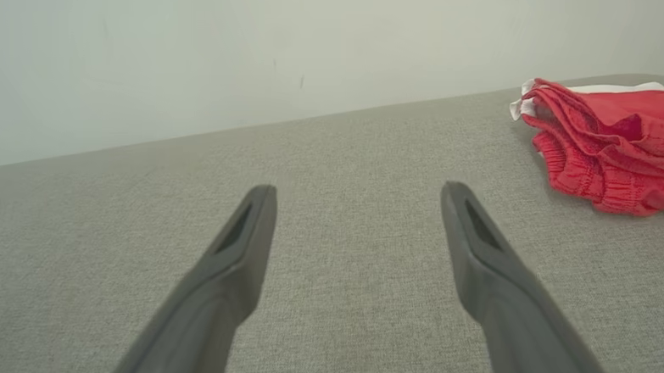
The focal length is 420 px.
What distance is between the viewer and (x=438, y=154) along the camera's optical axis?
0.351m

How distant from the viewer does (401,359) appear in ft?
0.681

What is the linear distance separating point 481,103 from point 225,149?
0.922 feet

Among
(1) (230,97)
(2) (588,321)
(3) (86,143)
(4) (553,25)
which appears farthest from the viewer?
(3) (86,143)

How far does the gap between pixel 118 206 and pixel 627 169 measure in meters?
0.400

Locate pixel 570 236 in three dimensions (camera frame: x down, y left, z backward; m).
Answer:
(0.031, -0.149, -0.244)

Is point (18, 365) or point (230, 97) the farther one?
point (230, 97)

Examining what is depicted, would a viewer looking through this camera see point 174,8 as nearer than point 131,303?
No

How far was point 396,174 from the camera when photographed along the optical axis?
1.107 feet

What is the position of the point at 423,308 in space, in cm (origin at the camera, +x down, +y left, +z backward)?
(6.8, -5.2, -22.7)

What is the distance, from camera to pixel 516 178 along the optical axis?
0.990 feet

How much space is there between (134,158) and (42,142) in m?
0.389

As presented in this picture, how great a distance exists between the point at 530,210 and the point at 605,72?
46.4 cm

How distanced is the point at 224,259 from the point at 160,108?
0.676 m

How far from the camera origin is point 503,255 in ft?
0.269

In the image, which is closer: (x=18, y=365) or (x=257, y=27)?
(x=18, y=365)

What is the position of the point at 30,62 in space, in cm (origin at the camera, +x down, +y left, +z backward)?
(-19.5, 46.9, -67.8)

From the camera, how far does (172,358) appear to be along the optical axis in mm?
66

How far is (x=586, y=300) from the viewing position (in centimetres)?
20.8

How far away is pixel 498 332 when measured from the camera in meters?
0.073

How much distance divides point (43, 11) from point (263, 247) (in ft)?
2.389

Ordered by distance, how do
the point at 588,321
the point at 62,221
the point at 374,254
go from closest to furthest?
1. the point at 588,321
2. the point at 374,254
3. the point at 62,221

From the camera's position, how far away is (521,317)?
0.227ft
